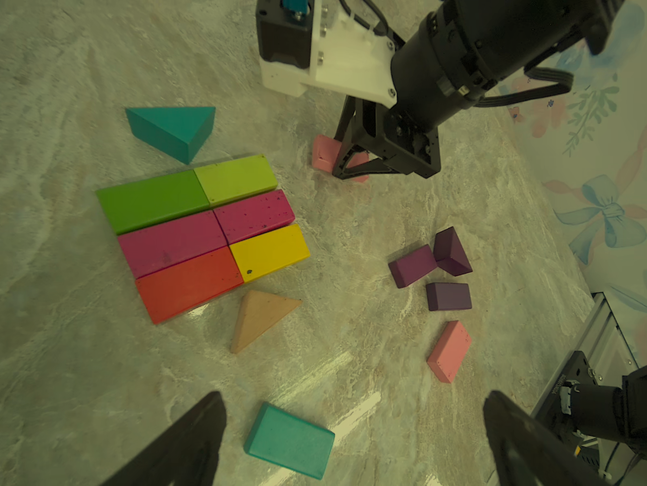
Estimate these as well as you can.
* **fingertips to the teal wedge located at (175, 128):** 13.1 centimetres left, 7.1 centimetres up, 15.0 centimetres forward
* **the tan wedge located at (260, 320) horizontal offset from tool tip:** 6.8 centimetres left
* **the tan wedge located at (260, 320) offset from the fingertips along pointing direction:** 8.8 centimetres
